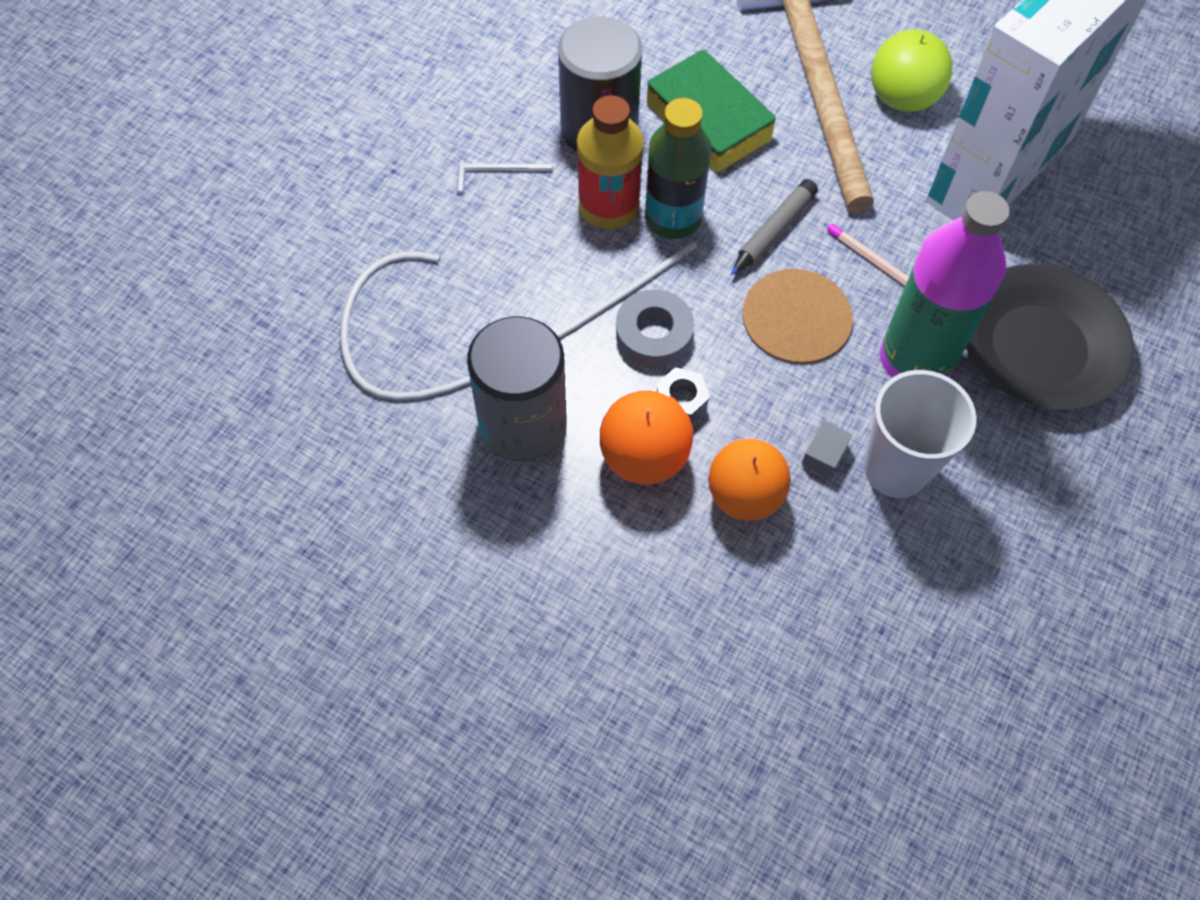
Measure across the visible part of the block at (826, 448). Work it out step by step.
True size ≈ 4.1 cm
Edge pixels: (815, 470), (838, 427)
Apparent size = √((838 - 815)² + (470 - 427)²) = 49 px
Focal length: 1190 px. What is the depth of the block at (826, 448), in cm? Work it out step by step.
Distance = focal length · true size / apparent size = 1190 · 4.1 / 49 = 99.6 cm
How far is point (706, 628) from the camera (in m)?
0.909
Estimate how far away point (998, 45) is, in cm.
91.4
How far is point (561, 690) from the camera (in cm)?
88.7
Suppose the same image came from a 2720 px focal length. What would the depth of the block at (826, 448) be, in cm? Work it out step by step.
Distance = focal length · true size / apparent size = 2720 · 4.1 / 49 = 227.6 cm
